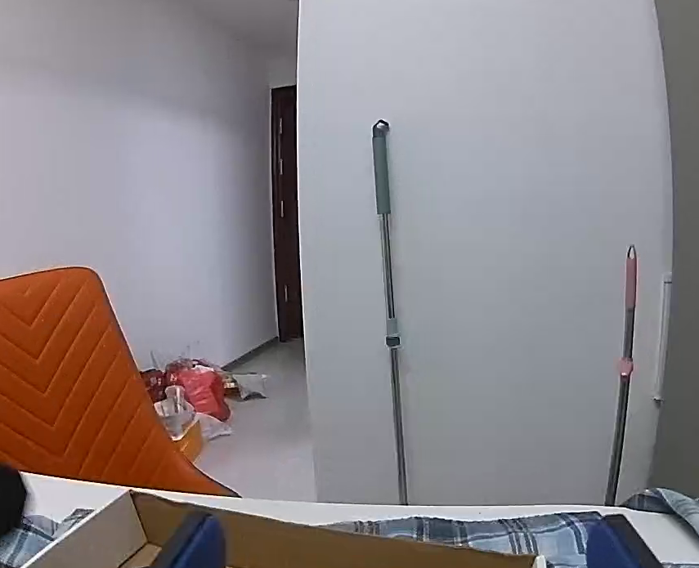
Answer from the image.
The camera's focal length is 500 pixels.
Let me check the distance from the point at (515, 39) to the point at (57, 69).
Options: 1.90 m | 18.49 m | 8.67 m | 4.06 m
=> 1.90 m
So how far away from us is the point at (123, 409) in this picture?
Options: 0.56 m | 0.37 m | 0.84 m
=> 0.84 m
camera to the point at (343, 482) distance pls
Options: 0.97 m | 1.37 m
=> 1.37 m
